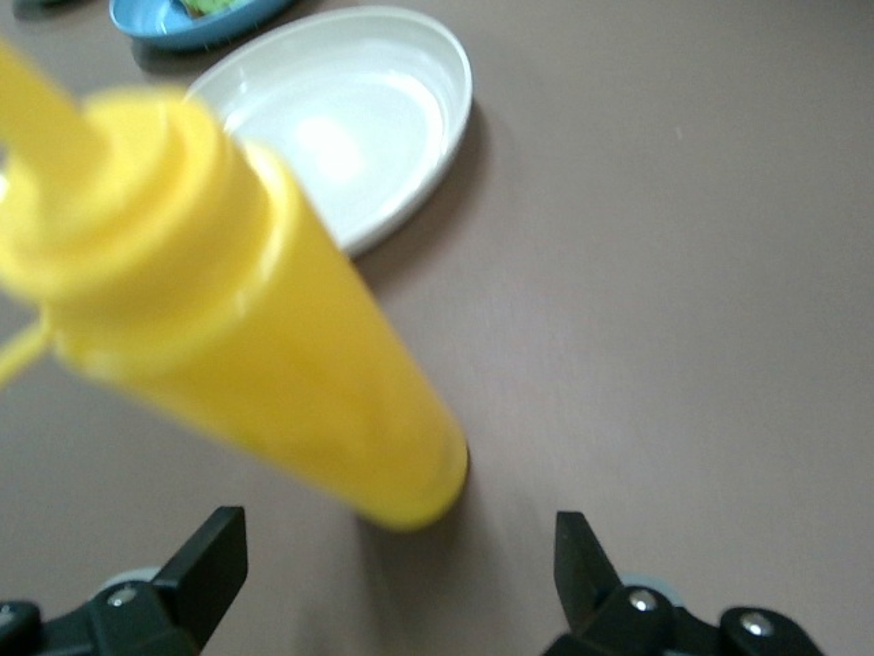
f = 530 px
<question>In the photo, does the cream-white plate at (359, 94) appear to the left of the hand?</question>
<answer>Yep</answer>
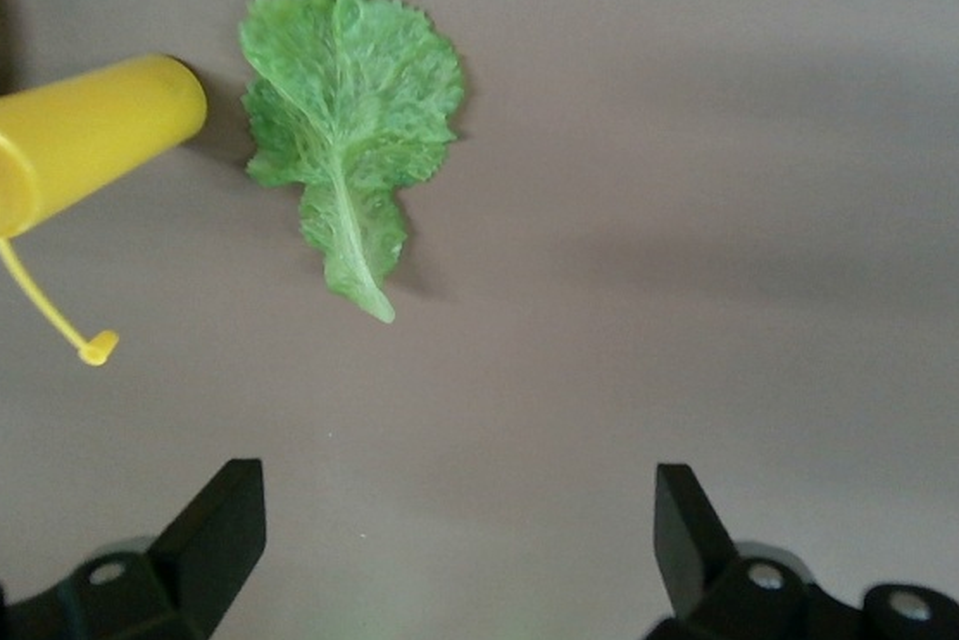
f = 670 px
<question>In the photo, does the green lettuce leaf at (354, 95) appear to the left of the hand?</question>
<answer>Yep</answer>
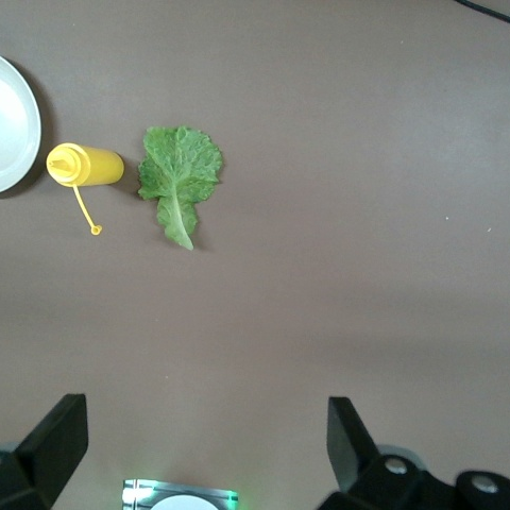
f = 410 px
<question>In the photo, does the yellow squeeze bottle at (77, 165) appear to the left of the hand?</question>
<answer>Yep</answer>
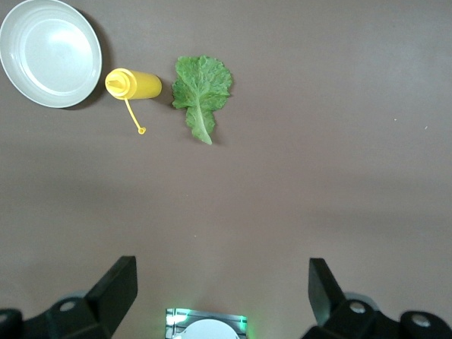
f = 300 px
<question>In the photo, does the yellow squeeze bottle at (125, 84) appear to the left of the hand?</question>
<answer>Yep</answer>
